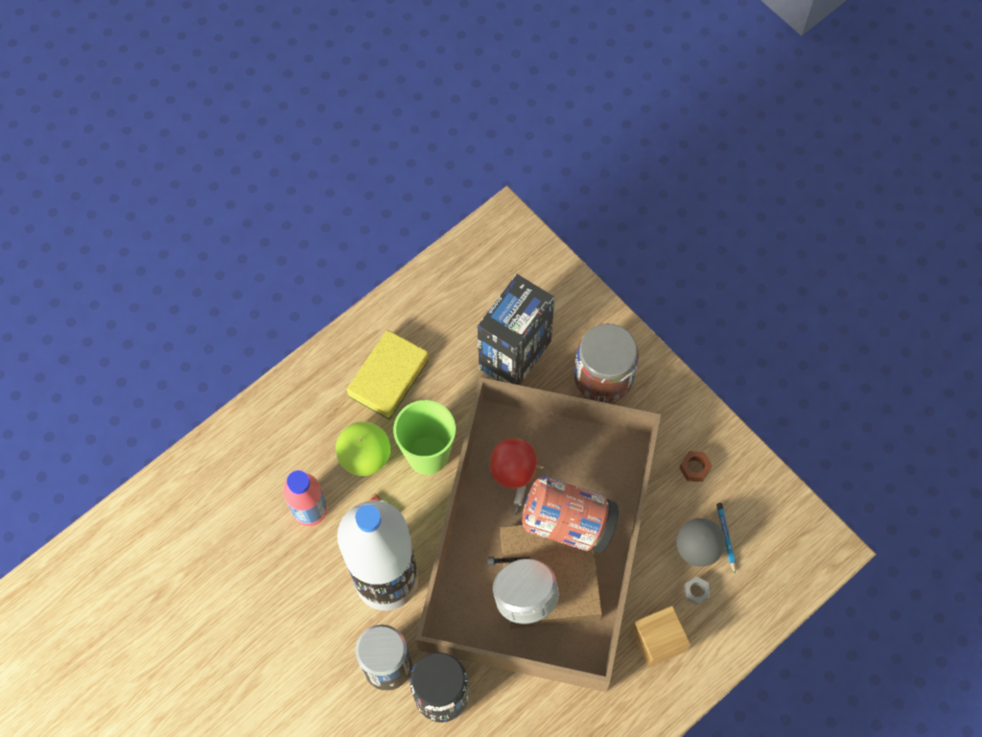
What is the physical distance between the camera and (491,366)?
6.854ft

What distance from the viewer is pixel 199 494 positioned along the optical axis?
2067 millimetres

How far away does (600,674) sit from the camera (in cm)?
196.5

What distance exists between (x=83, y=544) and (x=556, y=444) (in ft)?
2.24

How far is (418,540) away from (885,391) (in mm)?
1270

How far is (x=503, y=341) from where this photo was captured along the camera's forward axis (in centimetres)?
197.7

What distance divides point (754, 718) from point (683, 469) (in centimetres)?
82.6

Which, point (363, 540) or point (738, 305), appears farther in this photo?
point (738, 305)

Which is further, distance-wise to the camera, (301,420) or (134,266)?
(134,266)

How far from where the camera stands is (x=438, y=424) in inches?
80.63

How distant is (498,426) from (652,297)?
3.234 ft

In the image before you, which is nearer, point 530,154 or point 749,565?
point 749,565

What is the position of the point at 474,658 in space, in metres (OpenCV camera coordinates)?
(-0.023, 0.389, 1.947)

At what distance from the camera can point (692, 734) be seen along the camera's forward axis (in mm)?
2670

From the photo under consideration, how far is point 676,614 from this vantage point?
1.94 meters

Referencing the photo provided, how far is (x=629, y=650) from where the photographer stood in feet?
6.50

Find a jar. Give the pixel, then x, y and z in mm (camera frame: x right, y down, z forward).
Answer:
(606, 363), at (161, -7, 2023)

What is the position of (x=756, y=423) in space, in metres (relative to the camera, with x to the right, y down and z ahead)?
(0.529, 0.110, 2.895)

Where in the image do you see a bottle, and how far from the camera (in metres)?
(305, 498), 1.951 metres
